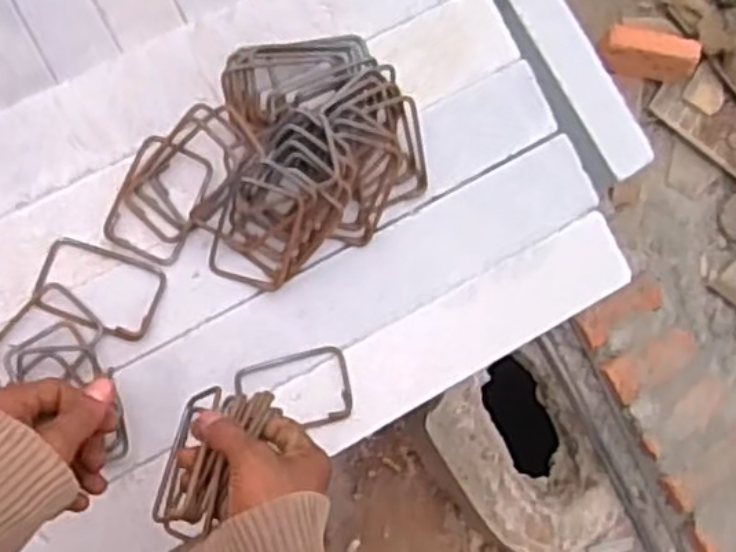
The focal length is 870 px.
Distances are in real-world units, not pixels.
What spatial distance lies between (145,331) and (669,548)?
1.091 metres

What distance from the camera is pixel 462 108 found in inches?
29.94

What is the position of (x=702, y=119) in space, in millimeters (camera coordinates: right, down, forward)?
(561, -263, 1495)

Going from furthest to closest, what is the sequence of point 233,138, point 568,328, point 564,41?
point 568,328 > point 564,41 > point 233,138

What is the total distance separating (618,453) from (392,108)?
928 millimetres

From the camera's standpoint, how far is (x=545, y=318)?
771mm

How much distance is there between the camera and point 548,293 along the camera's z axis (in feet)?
2.550

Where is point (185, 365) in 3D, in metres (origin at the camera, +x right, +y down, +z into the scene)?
(-0.149, 0.073, 0.703)

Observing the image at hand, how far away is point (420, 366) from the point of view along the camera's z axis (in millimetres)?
746

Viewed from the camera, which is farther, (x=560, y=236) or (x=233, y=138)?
(x=560, y=236)

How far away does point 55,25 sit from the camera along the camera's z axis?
0.887 m

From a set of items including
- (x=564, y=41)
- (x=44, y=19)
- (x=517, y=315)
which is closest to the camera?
(x=517, y=315)

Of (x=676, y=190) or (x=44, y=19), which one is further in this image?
(x=676, y=190)

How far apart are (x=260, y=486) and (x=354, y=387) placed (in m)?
0.228

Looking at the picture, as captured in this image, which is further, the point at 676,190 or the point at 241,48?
the point at 676,190

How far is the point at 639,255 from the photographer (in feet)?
4.799

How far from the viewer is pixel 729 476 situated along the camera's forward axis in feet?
4.726

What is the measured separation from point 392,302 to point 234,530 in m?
0.286

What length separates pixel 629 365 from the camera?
1.415 meters

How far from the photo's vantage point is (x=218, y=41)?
72.1cm

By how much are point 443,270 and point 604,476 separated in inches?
32.93

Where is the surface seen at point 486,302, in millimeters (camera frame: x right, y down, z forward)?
(103, 23, 763)

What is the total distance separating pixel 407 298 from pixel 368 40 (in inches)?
8.75
